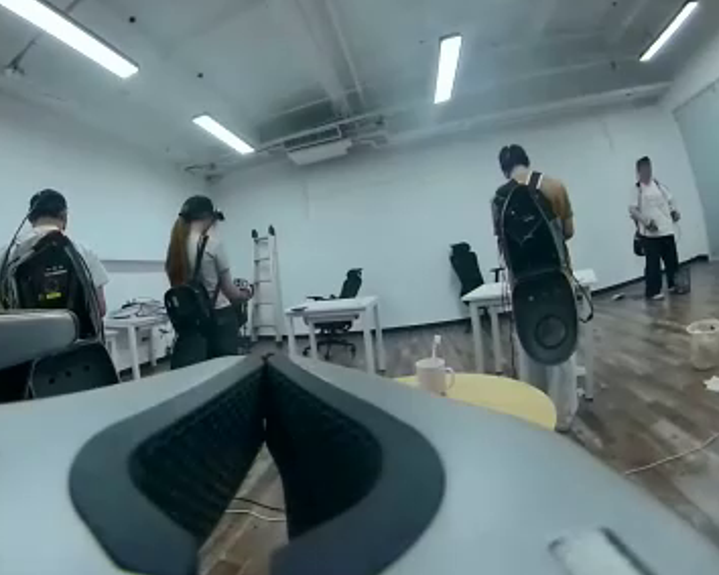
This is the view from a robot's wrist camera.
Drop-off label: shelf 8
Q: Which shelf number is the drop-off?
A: Shelf 8
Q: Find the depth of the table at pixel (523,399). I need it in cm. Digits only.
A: 86
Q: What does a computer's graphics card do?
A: It processes and produces the images shown on the screen.
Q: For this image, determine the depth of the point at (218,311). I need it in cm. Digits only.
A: 165
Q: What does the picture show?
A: Several people, some wearing backpacks, stand around a white-walled room with tables and office chairs, seen from behind a gripper.
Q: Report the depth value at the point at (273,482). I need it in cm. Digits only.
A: 168
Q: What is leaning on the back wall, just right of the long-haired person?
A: A ladder
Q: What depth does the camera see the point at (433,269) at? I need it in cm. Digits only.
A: 457
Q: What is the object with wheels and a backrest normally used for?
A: Sitting on
